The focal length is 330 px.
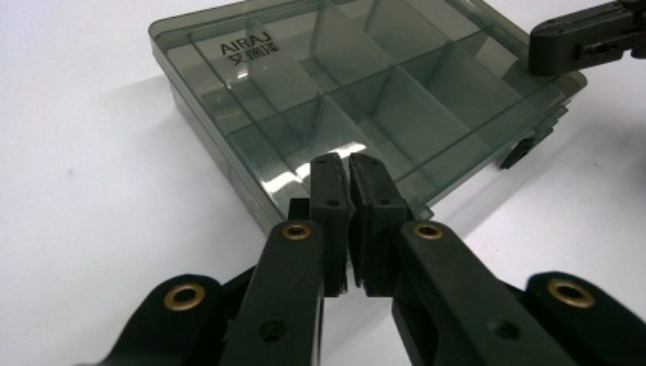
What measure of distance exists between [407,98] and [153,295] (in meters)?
0.150

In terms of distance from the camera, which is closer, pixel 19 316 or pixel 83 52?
pixel 19 316

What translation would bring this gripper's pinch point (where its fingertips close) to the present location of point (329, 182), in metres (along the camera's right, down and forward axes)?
(-0.008, -0.007, -0.019)

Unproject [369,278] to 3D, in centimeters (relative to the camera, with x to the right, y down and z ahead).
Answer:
(1.2, 2.5, 8.5)

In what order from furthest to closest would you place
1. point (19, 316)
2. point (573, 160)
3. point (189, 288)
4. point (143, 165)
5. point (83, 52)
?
point (573, 160) → point (83, 52) → point (143, 165) → point (19, 316) → point (189, 288)

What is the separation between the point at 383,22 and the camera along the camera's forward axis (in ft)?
0.730

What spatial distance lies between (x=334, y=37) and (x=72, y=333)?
7.42 inches

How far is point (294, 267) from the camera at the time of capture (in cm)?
6.3

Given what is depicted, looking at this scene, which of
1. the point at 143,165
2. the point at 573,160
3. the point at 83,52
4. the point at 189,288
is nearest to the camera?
the point at 189,288

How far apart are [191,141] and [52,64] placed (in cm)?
9.1

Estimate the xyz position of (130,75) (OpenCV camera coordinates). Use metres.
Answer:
(-0.109, -0.061, 0.186)

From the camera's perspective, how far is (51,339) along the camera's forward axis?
4.59 inches

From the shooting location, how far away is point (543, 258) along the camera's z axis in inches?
6.89

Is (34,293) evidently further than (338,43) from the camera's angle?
No

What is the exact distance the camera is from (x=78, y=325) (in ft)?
0.394

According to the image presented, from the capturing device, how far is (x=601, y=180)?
21.7 centimetres

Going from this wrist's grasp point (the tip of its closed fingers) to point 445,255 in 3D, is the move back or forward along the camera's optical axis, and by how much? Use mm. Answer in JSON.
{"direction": "back", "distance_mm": 47}

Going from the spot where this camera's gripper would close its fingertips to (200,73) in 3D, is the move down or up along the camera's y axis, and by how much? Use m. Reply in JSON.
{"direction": "up", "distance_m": 0.053}

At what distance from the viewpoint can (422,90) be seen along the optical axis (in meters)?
0.162

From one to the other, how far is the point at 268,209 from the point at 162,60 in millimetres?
87

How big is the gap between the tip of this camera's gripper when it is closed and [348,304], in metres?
0.055

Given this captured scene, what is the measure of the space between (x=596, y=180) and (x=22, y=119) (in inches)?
13.12

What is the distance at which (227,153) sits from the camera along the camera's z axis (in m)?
0.127

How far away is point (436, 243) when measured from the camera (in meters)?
0.069

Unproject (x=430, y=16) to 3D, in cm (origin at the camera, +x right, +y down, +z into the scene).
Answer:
(7.4, -11.4, 22.4)

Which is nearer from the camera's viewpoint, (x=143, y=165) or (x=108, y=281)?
(x=108, y=281)

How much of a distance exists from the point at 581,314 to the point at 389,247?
38 millimetres
